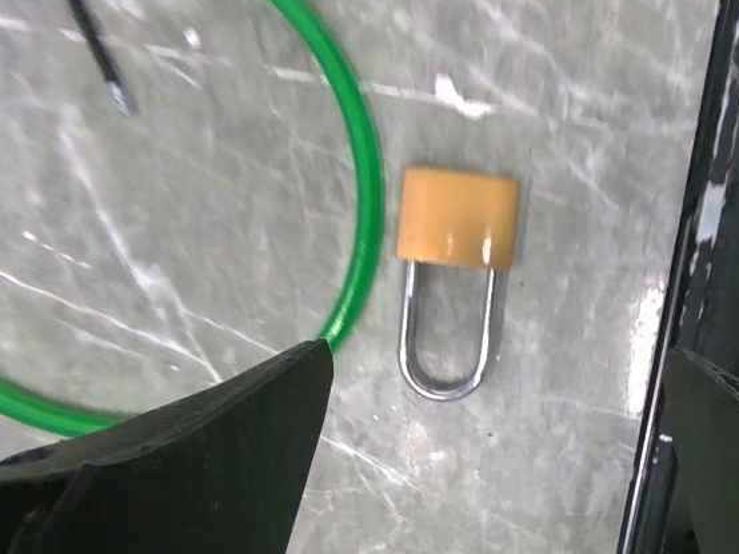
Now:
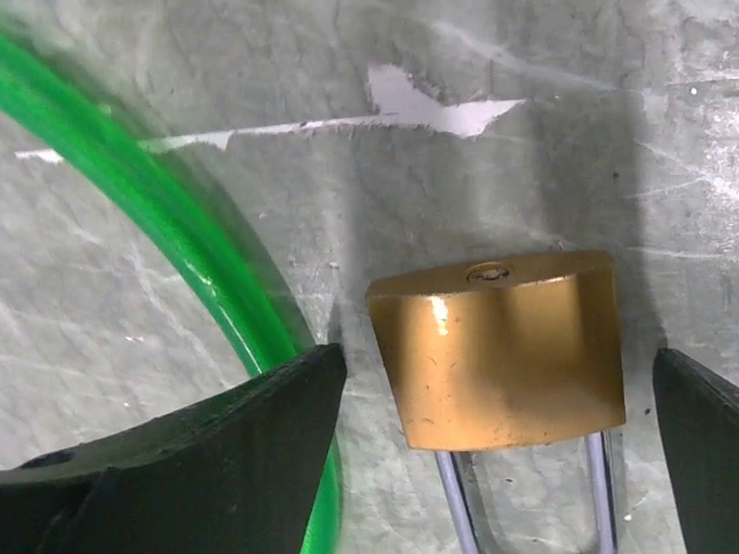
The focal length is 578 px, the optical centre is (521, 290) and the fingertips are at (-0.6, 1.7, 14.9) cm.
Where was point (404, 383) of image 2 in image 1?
[407, 214]
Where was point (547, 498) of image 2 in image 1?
[455, 331]
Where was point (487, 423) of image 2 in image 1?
[439, 248]
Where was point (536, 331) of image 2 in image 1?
[479, 205]
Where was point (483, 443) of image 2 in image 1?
[433, 259]
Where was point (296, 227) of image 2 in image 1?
[379, 136]
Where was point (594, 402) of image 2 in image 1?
[496, 254]
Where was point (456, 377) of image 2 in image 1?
[433, 217]
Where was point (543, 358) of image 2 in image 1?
[478, 221]
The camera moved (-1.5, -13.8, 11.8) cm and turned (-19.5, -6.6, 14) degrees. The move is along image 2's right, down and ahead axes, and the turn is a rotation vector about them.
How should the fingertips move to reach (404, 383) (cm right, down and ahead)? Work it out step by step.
Match in image 1: (407, 214)
Lens distortion: small
Corrected for the turn = (407, 214) rotated by (19.5, 6.6, -14) degrees = (425, 27)
Disparity in y = 27 − 383 = -356 px
Pixels from centre = 27 − 290 = -263 px
Depth = (focal length × move down − pixels from centre × move ahead) / disparity = (578 × (-13.8) − (-263) × 11.8) / (-356) = (-7976.4 − (-3103.4)) / (-356) = -4873 / (-356) = 13.7 cm
Right of the camera = (x − centre x) × depth / focal length = (404 − 521) × 13.7 / 578 = -2.8 cm
Down from the camera = (y − centre y) × depth / focal length = (383 − 290) × 13.7 / 578 = 2.2 cm
From the fingertips = (right, down, depth) − fingertips = (-2.8, 2.2, 13.7) − (-0.6, 1.7, 14.9) = (-2.2, 0.5, -1.2) cm
Between the fingers? maybe
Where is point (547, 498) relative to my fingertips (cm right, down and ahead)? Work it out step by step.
Match in image 1: (455, 331)
Lens distortion: small
Corrected for the turn = (455, 331) rotated by (19.5, 6.6, -14) degrees = (508, 140)
Disparity in y = 140 − 498 = -358 px
Pixels from centre = 140 − 290 = -150 px
Depth = (focal length × move down − pixels from centre × move ahead) / disparity = (578 × (-13.8) − (-150) × 11.8) / (-358) = (-7976.4 − (-1770)) / (-358) = -6206.4 / (-358) = 17.3 cm
Right of the camera = (x − centre x) × depth / focal length = (547 − 521) × 17.3 / 578 = 0.8 cm
Down from the camera = (y − centre y) × depth / focal length = (498 − 290) × 17.3 / 578 = 6.2 cm
From the fingertips = (right, down, depth) − fingertips = (0.8, 6.2, 17.3) − (-0.6, 1.7, 14.9) = (1.4, 4.5, 2.4) cm
Between the fingers? no
